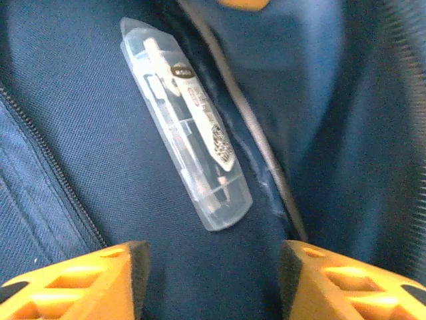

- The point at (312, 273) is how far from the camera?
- About 6.8 cm
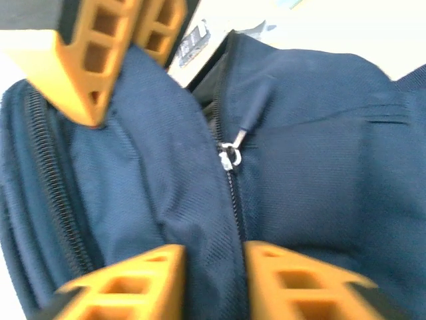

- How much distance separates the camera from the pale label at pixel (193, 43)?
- About 44.8 cm
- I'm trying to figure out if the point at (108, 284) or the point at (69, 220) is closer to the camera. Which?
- The point at (108, 284)
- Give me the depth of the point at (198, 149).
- About 9.0 cm
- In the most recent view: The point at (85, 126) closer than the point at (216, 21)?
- Yep
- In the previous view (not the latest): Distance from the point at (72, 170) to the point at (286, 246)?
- About 9.6 cm
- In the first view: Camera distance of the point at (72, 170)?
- About 11.7 cm
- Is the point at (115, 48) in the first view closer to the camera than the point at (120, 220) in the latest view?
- Nope
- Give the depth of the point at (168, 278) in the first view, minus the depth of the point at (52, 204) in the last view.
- 3.3 cm
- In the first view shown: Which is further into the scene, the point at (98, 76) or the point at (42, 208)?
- The point at (98, 76)
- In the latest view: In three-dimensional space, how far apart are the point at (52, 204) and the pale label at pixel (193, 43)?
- About 41.3 cm
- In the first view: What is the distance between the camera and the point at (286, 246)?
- About 8.5 cm
